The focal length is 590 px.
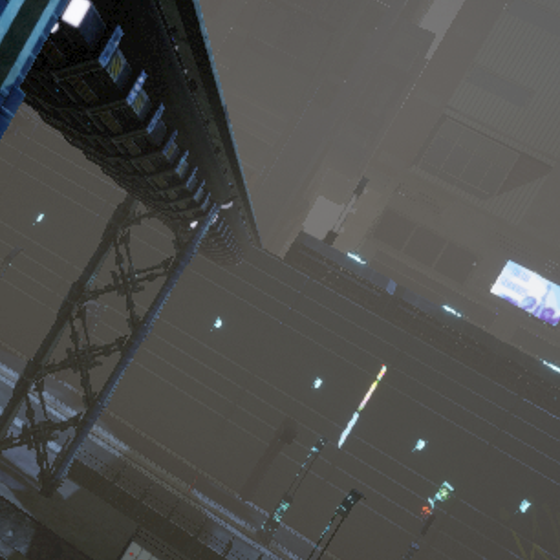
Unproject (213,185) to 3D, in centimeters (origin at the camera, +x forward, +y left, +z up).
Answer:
(1681, 202, 268)

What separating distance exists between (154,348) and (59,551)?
15.7m

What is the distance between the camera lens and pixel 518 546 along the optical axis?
30840 millimetres

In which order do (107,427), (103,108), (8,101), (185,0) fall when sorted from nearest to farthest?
(8,101) < (185,0) < (103,108) < (107,427)

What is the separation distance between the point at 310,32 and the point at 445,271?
20812 millimetres

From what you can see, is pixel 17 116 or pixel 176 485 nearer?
pixel 176 485

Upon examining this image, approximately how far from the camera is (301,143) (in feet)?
157

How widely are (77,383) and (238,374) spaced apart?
919 centimetres

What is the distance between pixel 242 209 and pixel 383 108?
104ft

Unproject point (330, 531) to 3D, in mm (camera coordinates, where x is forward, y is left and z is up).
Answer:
(31068, -2433, -13266)

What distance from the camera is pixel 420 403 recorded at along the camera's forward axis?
31452 millimetres

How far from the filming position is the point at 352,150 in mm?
50962

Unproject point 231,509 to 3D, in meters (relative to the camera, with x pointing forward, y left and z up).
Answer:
(28.01, 2.50, -11.18)

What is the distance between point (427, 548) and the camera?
31036mm

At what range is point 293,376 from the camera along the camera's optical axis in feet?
104

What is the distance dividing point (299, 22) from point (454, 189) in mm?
17278

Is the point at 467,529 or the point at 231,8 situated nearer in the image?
the point at 467,529

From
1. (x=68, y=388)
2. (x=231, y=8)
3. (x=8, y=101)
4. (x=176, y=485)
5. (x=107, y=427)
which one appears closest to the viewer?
(x=8, y=101)

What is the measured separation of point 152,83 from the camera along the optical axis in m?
9.71

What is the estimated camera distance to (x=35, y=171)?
32483 millimetres

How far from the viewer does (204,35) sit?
875cm

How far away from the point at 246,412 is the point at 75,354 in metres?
14.4

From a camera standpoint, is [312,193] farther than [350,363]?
Yes
